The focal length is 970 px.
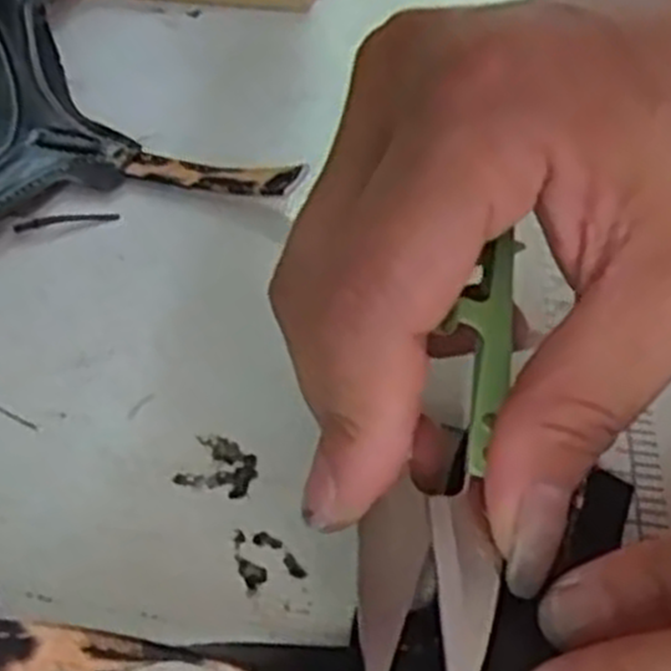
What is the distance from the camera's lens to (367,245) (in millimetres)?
149

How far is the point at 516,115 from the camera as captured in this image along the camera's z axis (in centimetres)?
14.9

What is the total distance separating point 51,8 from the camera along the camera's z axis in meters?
0.355

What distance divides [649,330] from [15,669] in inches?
4.54

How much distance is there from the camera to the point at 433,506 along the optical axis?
0.564ft

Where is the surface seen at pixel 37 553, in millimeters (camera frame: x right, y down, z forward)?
(-56, 41, 181)

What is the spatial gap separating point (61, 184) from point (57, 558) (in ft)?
0.413

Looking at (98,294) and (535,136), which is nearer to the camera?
(535,136)

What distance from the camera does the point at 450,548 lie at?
0.557 ft

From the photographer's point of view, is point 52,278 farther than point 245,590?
Yes

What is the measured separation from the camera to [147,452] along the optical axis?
0.658 feet

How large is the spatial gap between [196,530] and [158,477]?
0.62 inches

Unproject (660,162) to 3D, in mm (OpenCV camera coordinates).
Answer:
(52, -28, 158)

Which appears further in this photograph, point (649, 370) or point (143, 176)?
point (143, 176)

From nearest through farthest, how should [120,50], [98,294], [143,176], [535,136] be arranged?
[535,136]
[98,294]
[143,176]
[120,50]

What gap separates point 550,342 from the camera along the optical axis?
0.566 ft

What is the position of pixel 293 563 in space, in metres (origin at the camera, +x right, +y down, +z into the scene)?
(-0.008, 0.043, 0.181)

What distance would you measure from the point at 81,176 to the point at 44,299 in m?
0.053

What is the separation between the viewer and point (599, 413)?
6.55 inches

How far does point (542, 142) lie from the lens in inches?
5.96

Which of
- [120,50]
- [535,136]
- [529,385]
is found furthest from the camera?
[120,50]

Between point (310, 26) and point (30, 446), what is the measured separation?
0.230 m

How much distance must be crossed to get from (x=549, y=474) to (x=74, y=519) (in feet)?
0.298
